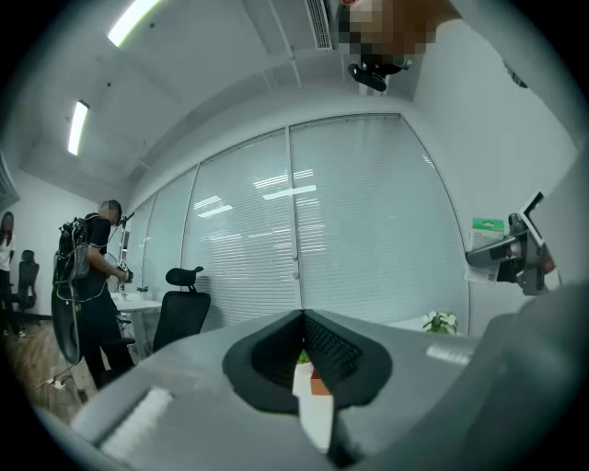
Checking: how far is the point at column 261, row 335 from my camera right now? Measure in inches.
Looks like 2.5 in.
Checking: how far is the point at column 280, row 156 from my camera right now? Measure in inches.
Looks like 36.8 in.
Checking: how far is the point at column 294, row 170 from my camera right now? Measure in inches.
Looks like 34.9 in.
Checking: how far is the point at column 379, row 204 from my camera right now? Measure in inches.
Looks like 28.1 in.
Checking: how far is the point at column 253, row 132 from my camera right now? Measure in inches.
Looks like 41.0 in.
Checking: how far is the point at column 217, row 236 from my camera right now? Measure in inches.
Looks like 37.7 in.
